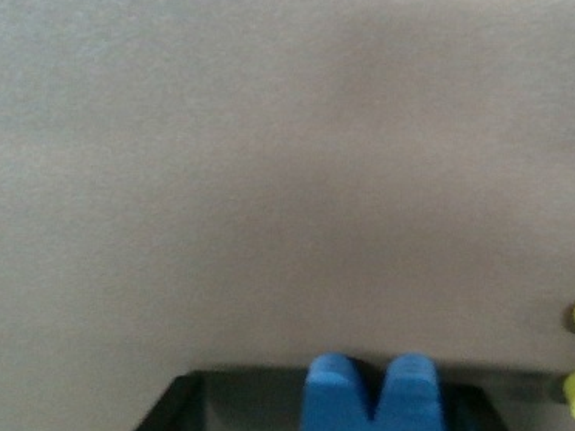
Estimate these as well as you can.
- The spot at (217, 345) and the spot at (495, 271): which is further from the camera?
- The spot at (217, 345).
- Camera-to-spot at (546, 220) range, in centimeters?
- 12.4 cm.
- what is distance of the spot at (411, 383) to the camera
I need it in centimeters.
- 13.8 cm.
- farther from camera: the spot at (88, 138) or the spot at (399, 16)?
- The spot at (88, 138).
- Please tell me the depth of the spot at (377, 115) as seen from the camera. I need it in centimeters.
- 12.3 cm.
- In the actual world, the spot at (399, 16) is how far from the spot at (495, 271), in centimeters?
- 6.0 cm.
